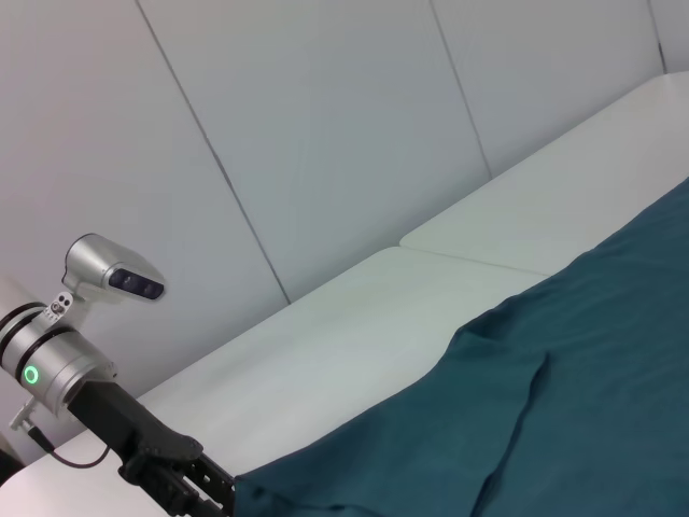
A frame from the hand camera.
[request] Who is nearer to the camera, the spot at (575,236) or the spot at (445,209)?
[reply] the spot at (575,236)
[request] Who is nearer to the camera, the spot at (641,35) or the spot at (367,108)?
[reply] the spot at (367,108)
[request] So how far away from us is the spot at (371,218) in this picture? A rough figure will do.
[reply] 991 millimeters
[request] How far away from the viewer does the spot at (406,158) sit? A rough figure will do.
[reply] 994 millimeters
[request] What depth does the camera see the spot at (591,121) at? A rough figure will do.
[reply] 1068 millimeters
